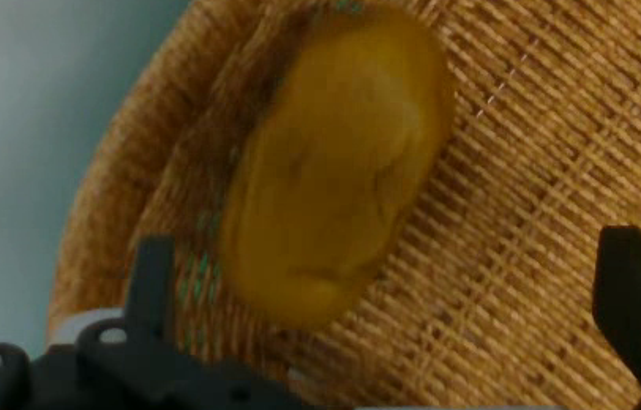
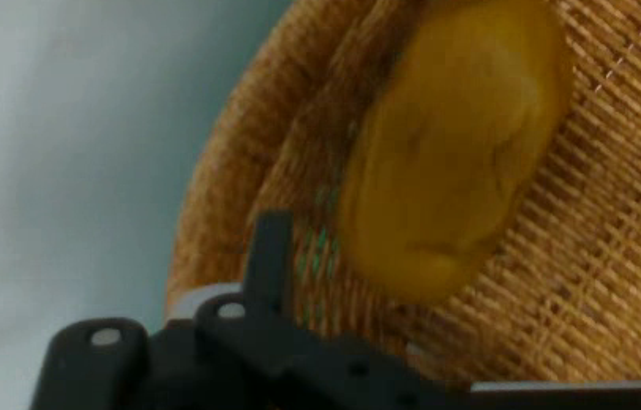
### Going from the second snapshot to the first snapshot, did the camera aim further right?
yes

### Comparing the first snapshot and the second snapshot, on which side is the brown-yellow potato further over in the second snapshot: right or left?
right

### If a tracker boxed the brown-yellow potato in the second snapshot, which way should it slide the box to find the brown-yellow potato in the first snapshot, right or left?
left

